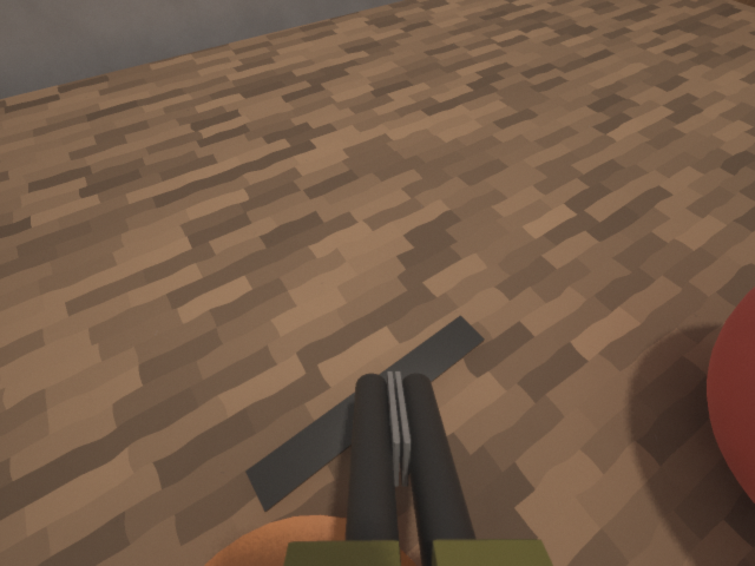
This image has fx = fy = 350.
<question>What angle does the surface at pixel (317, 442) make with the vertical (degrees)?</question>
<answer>90 degrees</answer>
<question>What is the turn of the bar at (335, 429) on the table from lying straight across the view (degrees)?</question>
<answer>37 degrees</answer>
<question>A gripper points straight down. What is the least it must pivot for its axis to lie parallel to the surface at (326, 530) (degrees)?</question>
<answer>90 degrees</answer>
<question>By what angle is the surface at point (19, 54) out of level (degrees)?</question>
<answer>90 degrees</answer>
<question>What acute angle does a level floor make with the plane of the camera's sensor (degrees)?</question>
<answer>34 degrees</answer>
